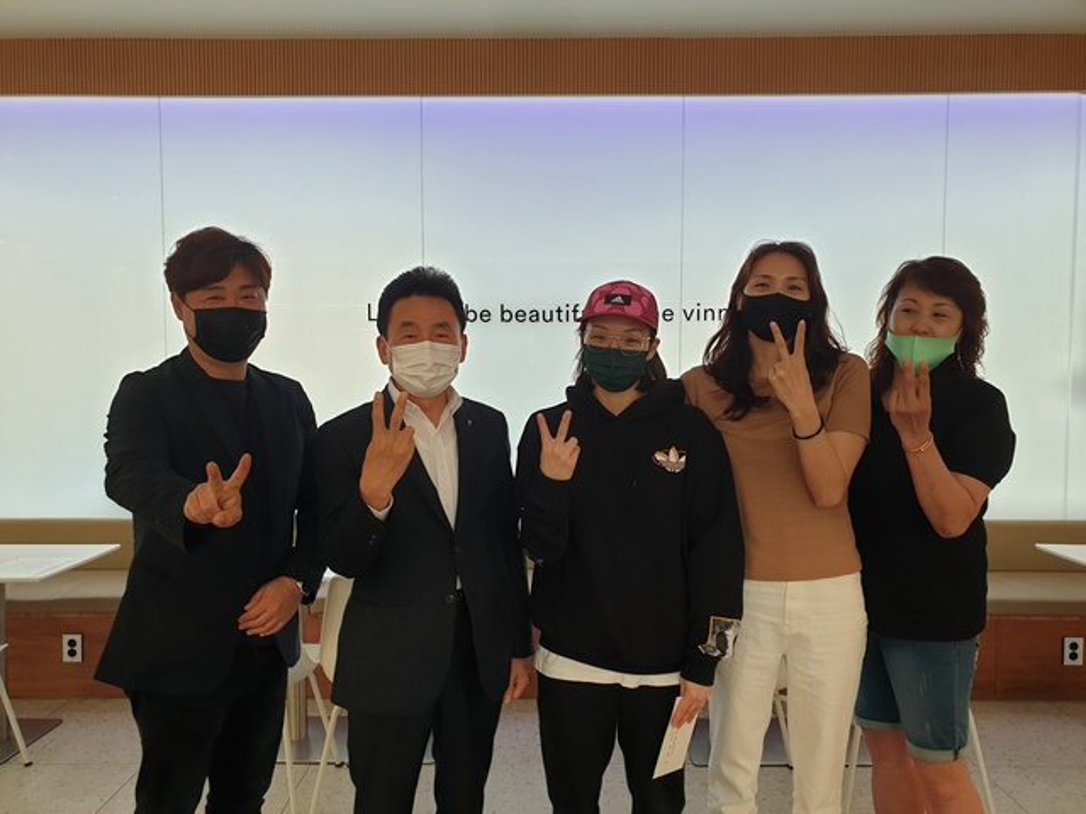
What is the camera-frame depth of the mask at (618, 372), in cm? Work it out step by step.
Edge pixels: (581, 361), (647, 368)
True size across the line of sight ≈ 13.4 cm
Apparent size = √((647 − 581)² + (368 − 361)²) = 66 px
Focal length ≈ 810 px
Depth = focal length × true size ÷ apparent size = 810 × 13.4 ÷ 66 = 164.5 cm
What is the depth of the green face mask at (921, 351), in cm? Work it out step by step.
Edge pixels: (885, 344), (955, 351)
True size across the line of sight ≈ 14.6 cm
Apparent size = √((955 − 885)² + (351 − 344)²) = 70 px
Depth = focal length × true size ÷ apparent size = 810 × 14.6 ÷ 70 = 168.9 cm
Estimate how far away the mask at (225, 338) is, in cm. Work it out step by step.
Edge pixels: (194, 335), (264, 335)
True size across the line of sight ≈ 13.7 cm
Apparent size = 264 − 194 = 70 px
Depth = focal length × true size ÷ apparent size = 810 × 13.7 ÷ 70 = 158.5 cm
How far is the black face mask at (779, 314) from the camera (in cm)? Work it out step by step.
Edge pixels: (738, 315), (809, 315)
True size across the line of sight ≈ 14.4 cm
Apparent size = 809 − 738 = 71 px
Depth = focal length × true size ÷ apparent size = 810 × 14.4 ÷ 71 = 164.3 cm
